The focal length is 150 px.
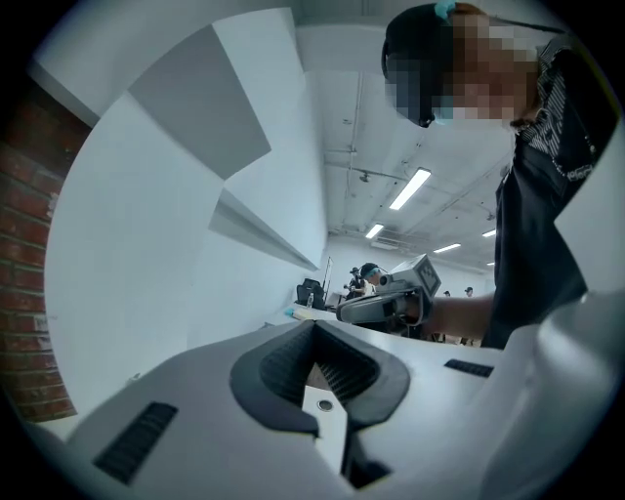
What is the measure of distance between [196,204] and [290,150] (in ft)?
2.952

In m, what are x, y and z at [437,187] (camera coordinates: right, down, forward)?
(2.469, -1.259, 2.280)

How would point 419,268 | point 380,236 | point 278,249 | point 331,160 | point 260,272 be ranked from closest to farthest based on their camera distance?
point 419,268 → point 260,272 → point 278,249 → point 331,160 → point 380,236

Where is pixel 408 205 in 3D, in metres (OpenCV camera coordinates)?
(2.280, -1.098, 3.095)

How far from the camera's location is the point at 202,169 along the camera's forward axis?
351 millimetres

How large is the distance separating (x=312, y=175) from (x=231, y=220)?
130.6cm

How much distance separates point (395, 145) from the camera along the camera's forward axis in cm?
175.3

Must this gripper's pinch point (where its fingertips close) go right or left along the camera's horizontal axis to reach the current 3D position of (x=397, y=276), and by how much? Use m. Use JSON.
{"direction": "right", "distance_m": 0.146}

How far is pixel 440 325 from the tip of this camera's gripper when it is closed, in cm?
23.9

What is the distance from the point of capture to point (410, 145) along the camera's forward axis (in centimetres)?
166.7

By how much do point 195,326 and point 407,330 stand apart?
2.867 ft

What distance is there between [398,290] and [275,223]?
937 millimetres

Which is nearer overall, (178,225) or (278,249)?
(178,225)

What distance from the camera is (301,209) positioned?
5.122 feet

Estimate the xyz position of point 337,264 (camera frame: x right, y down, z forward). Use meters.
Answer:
(0.806, 0.438, 4.913)

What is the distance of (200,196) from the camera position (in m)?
0.373

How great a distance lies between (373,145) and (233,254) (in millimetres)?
2397

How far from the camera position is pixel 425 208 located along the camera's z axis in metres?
3.002

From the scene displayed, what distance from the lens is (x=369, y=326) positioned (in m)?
0.221

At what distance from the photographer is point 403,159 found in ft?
6.427

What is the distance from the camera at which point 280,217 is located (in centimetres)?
108.9

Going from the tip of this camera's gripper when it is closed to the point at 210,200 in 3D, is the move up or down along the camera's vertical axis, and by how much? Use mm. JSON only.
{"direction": "up", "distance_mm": 221}

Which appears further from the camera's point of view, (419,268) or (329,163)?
(329,163)

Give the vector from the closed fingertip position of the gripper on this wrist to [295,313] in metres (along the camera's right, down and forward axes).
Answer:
(-0.206, 0.636, 1.427)

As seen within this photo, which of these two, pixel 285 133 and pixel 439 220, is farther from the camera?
pixel 439 220

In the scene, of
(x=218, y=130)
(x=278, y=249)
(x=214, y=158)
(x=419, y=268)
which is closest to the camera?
(x=419, y=268)

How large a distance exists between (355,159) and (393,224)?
2632 millimetres
